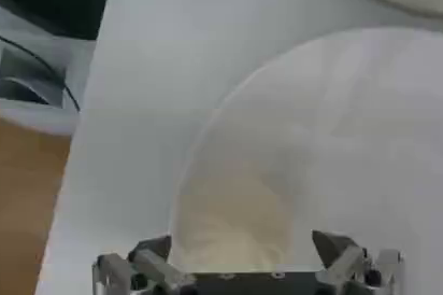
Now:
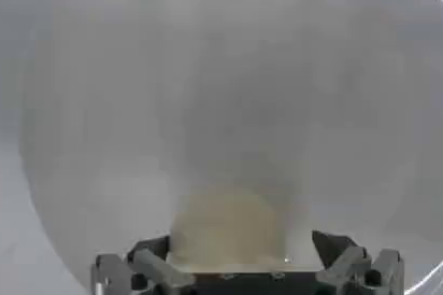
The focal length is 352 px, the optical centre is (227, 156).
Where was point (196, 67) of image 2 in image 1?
[327, 185]
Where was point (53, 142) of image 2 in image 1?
[196, 237]
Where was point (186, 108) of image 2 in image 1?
[314, 220]
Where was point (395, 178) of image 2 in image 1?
out of view
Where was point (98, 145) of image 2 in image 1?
[233, 245]
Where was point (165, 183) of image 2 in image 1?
hidden
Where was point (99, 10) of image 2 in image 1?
[252, 128]
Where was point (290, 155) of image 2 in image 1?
[407, 278]
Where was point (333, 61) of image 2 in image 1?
out of view
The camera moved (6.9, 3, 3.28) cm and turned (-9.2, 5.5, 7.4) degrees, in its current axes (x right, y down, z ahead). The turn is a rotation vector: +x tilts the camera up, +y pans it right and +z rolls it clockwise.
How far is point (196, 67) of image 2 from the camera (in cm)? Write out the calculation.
Same point in image 1: (327, 185)
Lens distortion: small
Corrected for the turn = (327, 185) rotated by (9.2, -5.5, -7.4) degrees = (291, 118)
Shift in x = 291 - 196 = 95 px
Pixels from centre = 291 - 227 = 64 px
Depth = (focal length · move right - pixels from centre · move ahead) / shift = (352 · 6.9 - 64 · 3.28) / 95 = (2428.8 - 209.92) / 95 = 2218.88 / 95 = 23.4 cm
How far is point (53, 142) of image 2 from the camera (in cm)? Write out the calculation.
Same point in image 1: (196, 237)
Lens distortion: small
Corrected for the turn = (196, 237) rotated by (9.2, -5.5, -7.4) degrees = (170, 185)
Shift in x = 170 - 53 = 117 px
Pixels from centre = 170 - 227 = -57 px
Depth = (focal length · move right - pixels from centre · move ahead) / shift = (352 · 6.9 - (-57) · 3.28) / 117 = (2428.8 - (-186.96)) / 117 = 2615.76 / 117 = 22.4 cm
